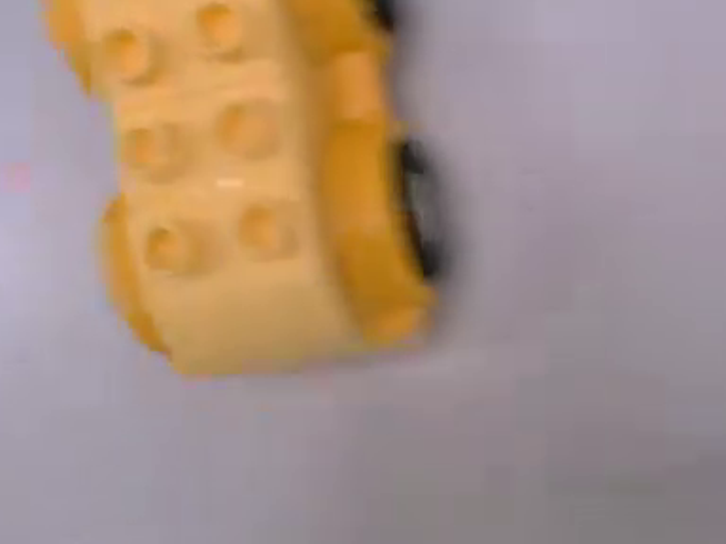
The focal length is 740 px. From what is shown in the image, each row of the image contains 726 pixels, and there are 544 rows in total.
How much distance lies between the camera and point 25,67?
7.03 inches

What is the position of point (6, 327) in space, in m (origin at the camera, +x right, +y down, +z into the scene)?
(-0.082, 0.013, 0.182)

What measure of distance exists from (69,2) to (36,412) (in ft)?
0.310

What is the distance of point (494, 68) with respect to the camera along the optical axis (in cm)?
14.9

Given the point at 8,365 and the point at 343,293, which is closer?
the point at 343,293

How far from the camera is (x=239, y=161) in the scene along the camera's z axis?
12.2 centimetres

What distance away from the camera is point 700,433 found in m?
0.139

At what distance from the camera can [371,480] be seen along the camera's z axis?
0.158m

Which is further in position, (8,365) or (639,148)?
(8,365)

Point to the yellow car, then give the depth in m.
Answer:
(229, 144), 0.122 m

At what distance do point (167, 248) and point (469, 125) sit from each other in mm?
64

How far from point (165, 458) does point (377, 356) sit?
0.182 ft

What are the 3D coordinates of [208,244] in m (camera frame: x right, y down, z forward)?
(-0.024, -0.004, 0.124)

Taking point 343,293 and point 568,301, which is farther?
point 568,301

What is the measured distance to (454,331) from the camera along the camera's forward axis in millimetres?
152

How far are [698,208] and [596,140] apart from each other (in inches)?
0.94

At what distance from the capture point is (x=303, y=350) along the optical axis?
130 millimetres

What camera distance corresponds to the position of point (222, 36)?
12.3cm
